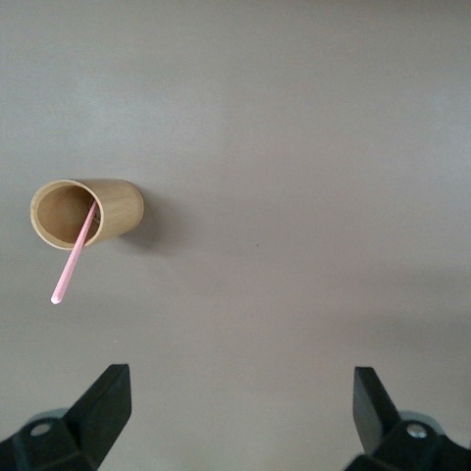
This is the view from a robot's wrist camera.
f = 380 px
In this image, is the pink stick at [75, 258] less than 13 cm from the tips of the fingers? Answer in JSON.
Answer:
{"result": false}
